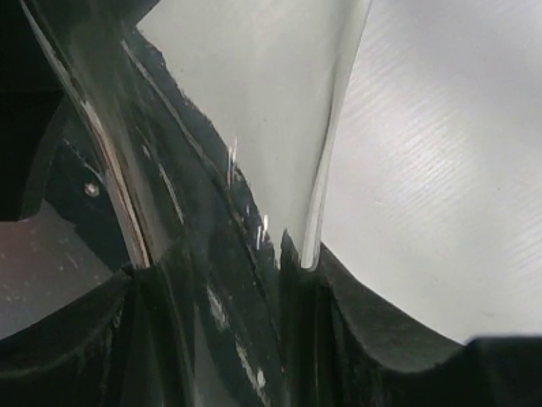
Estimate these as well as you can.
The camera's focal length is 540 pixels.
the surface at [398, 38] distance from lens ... 12 in
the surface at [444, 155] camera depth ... 13 in
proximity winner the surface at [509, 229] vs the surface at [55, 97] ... the surface at [55, 97]
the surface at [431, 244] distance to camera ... 14 in
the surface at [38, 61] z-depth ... 5 in
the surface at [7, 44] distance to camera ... 5 in
